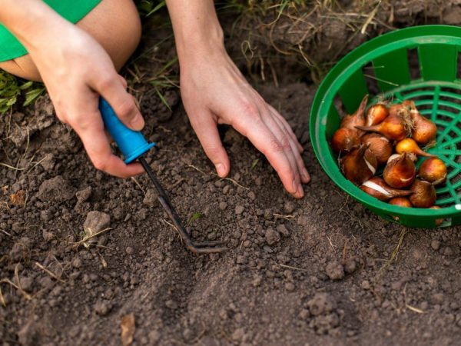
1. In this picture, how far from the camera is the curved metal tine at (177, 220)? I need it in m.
0.837
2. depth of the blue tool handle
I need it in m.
0.754
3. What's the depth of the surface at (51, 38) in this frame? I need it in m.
0.717
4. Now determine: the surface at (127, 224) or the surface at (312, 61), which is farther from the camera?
surface at (312, 61)
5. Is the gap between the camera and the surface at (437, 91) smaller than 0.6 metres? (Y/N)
N
